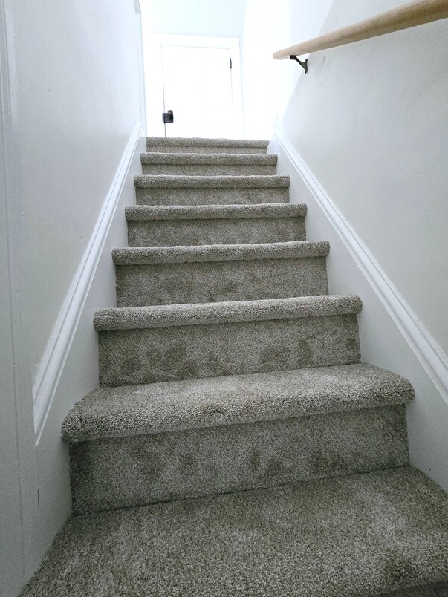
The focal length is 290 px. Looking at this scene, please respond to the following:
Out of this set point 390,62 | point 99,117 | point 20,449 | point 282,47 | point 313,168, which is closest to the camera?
point 20,449

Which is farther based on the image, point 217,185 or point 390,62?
point 217,185

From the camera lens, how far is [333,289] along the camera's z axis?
112 cm

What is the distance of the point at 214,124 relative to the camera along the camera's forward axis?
4.04 meters

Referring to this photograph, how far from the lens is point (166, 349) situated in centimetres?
88

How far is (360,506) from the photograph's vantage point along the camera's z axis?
0.58 metres

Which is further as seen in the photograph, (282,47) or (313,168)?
(282,47)

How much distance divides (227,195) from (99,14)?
863 mm

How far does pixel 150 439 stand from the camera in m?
0.66

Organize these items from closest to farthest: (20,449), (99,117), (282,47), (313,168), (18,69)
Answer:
(20,449) → (18,69) → (99,117) → (313,168) → (282,47)

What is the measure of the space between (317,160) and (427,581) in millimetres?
1397

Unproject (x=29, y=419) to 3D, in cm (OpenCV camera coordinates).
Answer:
(-34, 21, 51)

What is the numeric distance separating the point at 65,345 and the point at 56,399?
0.40 ft

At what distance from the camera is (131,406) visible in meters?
0.67

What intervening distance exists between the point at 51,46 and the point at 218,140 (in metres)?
1.49

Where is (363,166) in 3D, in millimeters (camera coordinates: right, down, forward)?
(466, -438, 972)

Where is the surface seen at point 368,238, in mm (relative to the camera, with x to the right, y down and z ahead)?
(477, -196, 955)

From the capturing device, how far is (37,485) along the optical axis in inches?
20.3

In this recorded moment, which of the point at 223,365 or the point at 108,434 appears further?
the point at 223,365

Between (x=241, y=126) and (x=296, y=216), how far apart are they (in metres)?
3.14

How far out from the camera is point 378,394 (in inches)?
27.4

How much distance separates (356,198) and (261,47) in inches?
96.3

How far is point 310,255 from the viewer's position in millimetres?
1179
